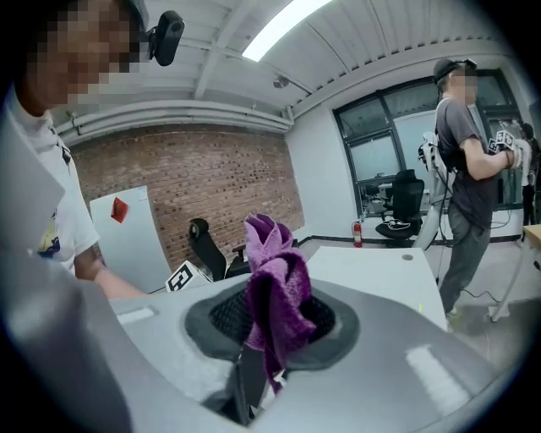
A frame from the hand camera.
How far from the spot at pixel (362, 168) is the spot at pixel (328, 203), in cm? 89 cm
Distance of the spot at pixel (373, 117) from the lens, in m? 1.55 m
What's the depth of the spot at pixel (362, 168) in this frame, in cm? 196 cm
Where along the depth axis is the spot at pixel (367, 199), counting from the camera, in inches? 81 in
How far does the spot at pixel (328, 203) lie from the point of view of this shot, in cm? 232 cm
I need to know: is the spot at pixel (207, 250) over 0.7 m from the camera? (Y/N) Y
